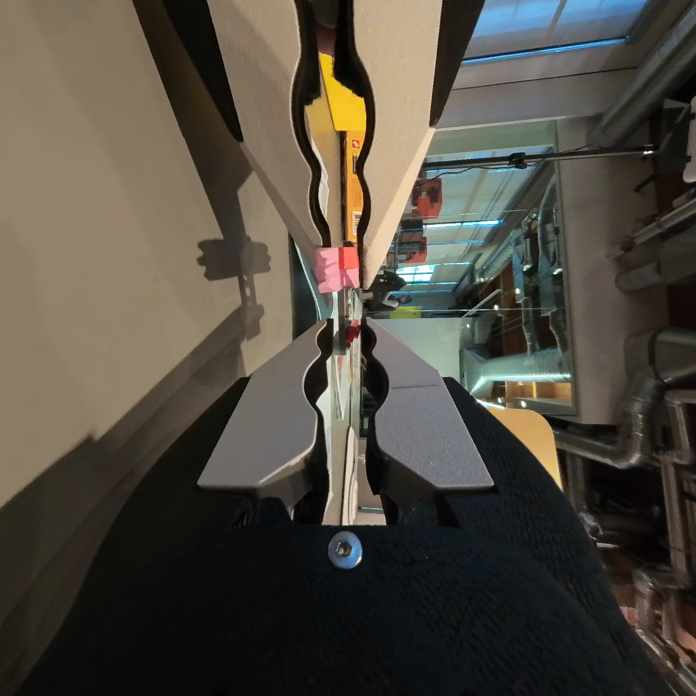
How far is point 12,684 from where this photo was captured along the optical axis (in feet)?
0.194

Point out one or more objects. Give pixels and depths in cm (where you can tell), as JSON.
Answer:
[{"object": "grey studded plate", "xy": [340, 327], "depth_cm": 13.5}, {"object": "yellow box", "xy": [340, 109], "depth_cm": 34.1}, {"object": "orange box", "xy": [352, 188]}, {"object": "grey bench", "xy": [113, 226], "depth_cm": 8.0}]

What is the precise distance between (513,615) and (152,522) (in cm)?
6.5

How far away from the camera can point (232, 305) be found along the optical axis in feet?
0.457

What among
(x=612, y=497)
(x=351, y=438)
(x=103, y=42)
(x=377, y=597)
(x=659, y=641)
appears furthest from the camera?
(x=612, y=497)

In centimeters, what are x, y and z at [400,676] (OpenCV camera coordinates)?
(0.7, 4.3, 3.8)

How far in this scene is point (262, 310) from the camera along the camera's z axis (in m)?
0.171

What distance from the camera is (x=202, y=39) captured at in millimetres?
86

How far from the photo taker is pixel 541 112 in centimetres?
275.3

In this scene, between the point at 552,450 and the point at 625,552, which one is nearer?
the point at 552,450

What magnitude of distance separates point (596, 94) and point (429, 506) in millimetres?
4206

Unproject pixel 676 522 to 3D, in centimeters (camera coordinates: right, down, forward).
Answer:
(247.2, 131.2, 219.4)

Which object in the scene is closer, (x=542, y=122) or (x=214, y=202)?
(x=214, y=202)

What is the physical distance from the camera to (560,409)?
2.808 metres

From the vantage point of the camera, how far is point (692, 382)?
2151mm

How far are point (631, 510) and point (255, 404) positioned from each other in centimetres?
410.2

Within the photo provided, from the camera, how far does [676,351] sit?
2134 millimetres

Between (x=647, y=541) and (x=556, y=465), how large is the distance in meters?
3.559
